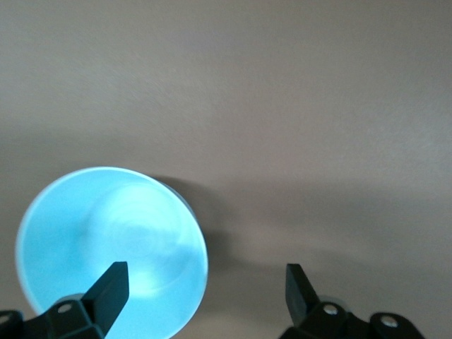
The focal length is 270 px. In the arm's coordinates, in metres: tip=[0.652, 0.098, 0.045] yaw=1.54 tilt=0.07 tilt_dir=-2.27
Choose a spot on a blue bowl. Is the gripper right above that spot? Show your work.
Blue bowl: pixel (101, 215)
Where the gripper would land: (216, 243)
Offset right in the picture ≈ -0.087 m
Offset up in the picture ≈ 0.024 m
Picture right, in the arm's axes = (cos(yaw), sin(yaw)) = (cos(1.54), sin(1.54)) = (0.031, 1.000)
Picture up, in the arm's axes = (-sin(yaw), cos(yaw)) = (-1.000, 0.031)
Move = offset right * picture right + offset up * picture up = -0.087 * (0.031, 1.000) + 0.024 * (-1.000, 0.031) = (-0.027, -0.086) m
New position = tip + move = (0.652, 0.098) + (-0.027, -0.086) = (0.625, 0.012) m
Length of the move = sqrt((-0.027)^2 + (-0.086)^2) = 0.090 m
Lined up (within 0.02 m)? 0.090 >= 0.02, so no
